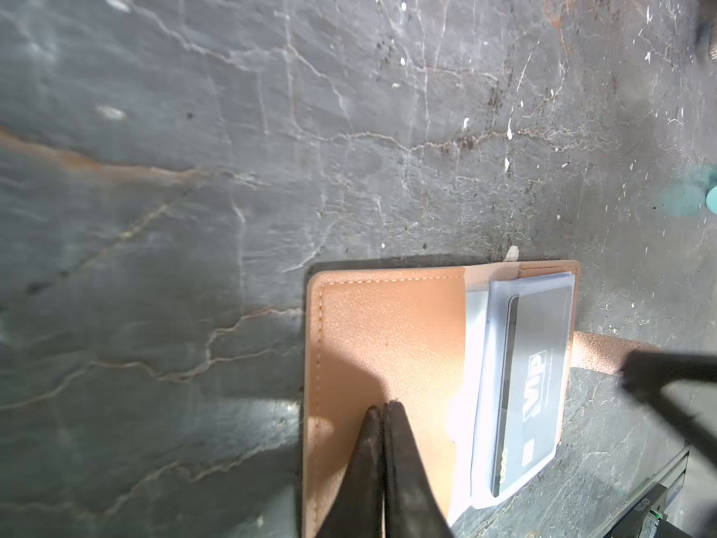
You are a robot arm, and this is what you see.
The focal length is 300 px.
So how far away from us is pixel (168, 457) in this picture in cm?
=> Roughly 7.6 cm
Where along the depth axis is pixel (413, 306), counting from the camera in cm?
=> Roughly 10.2 cm
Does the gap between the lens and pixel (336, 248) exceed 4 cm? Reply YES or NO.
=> YES
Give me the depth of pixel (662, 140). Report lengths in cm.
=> Roughly 22.8 cm
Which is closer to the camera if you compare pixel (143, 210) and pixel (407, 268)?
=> Pixel (143, 210)
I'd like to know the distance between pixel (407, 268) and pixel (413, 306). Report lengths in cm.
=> Roughly 1.3 cm
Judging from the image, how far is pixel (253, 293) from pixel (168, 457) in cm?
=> Roughly 3.9 cm
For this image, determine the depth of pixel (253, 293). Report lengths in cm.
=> Roughly 8.0 cm
